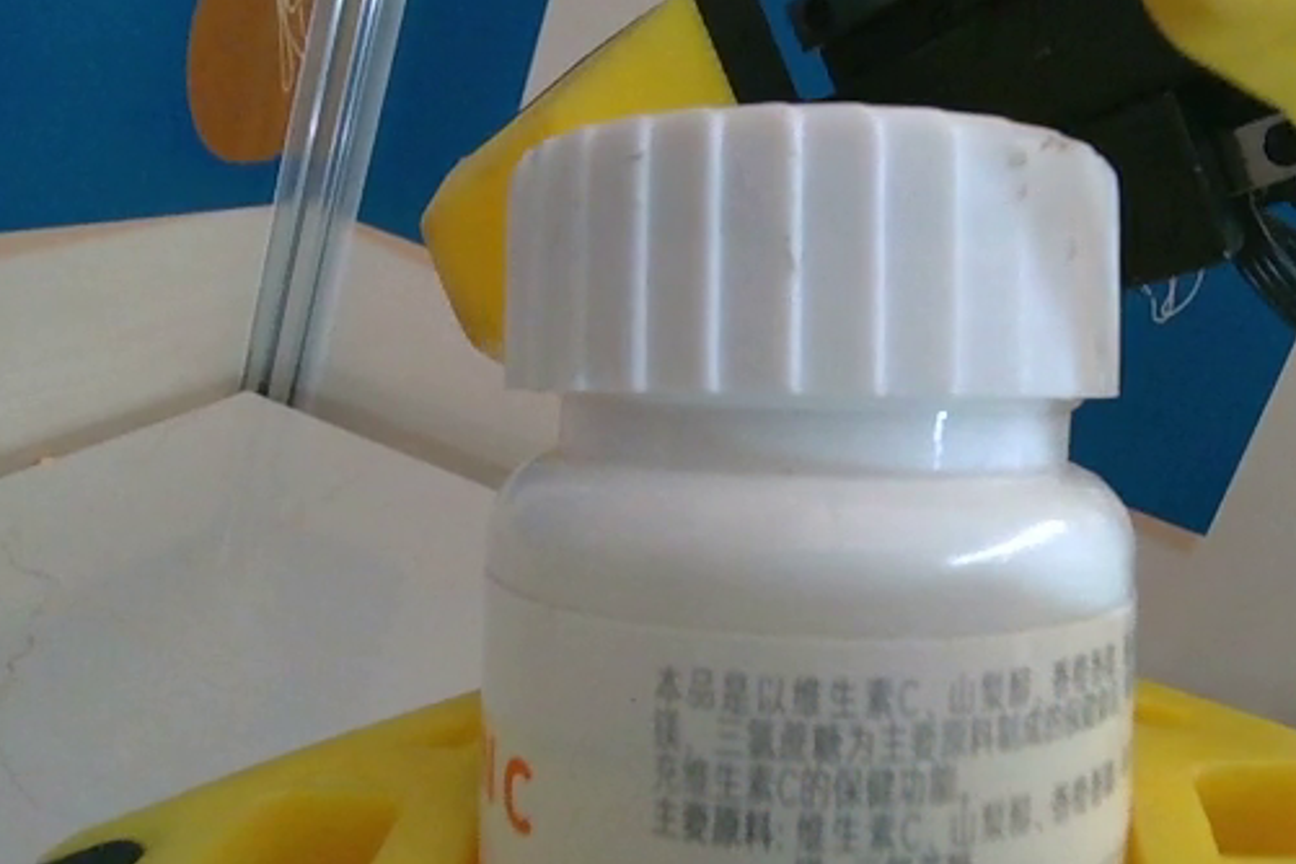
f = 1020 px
the cap width estimate: 15 mm.
the cap estimated length: 36 mm.
the white bottle camera range: 49 mm.
